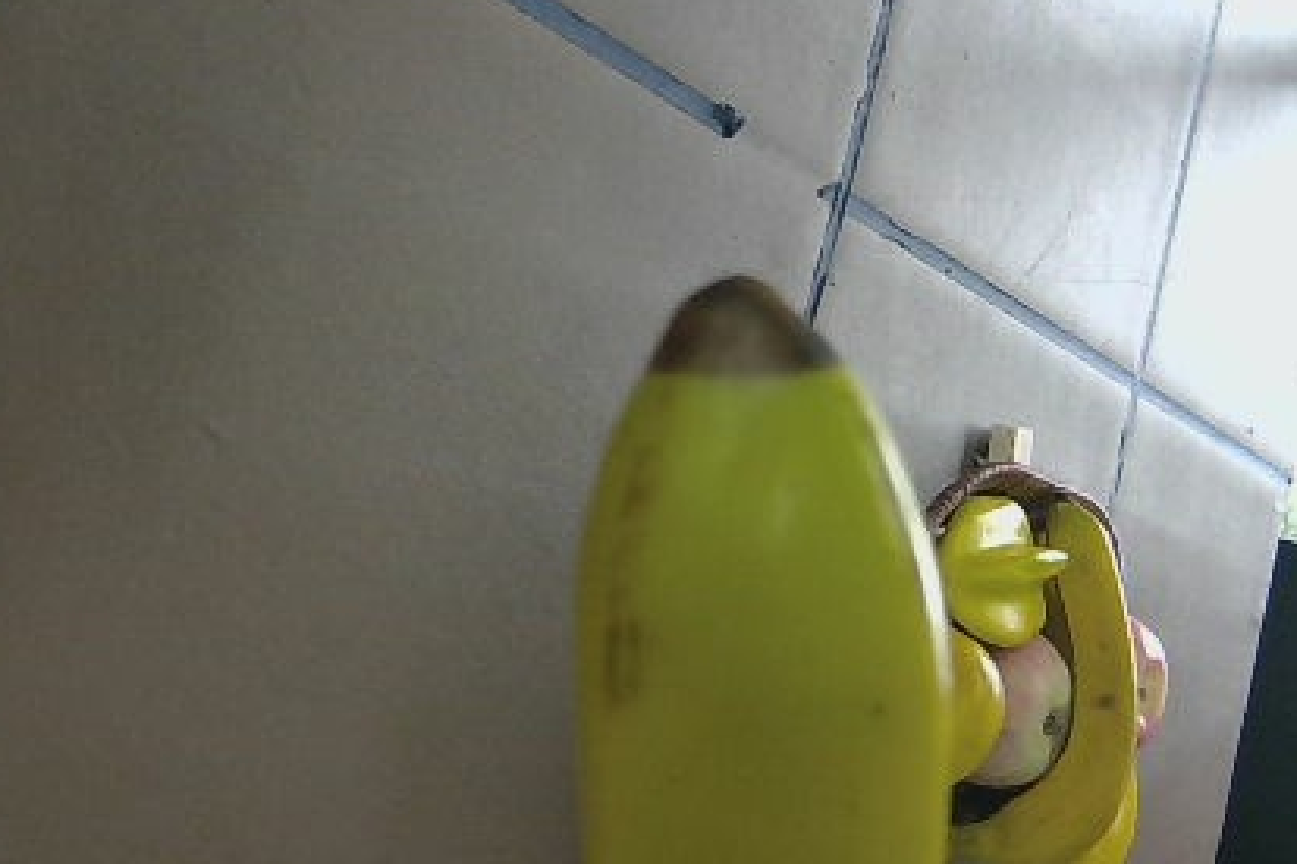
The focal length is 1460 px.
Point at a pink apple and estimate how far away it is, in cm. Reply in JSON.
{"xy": [1034, 670], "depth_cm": 69.9}
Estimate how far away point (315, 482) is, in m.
0.445
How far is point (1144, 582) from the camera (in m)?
1.009
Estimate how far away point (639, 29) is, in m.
0.536
